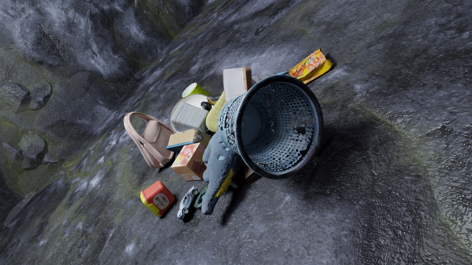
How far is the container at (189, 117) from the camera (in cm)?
122.7
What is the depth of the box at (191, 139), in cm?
120.8
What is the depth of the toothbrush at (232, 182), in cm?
98.0
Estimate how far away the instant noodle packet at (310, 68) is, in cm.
105.9
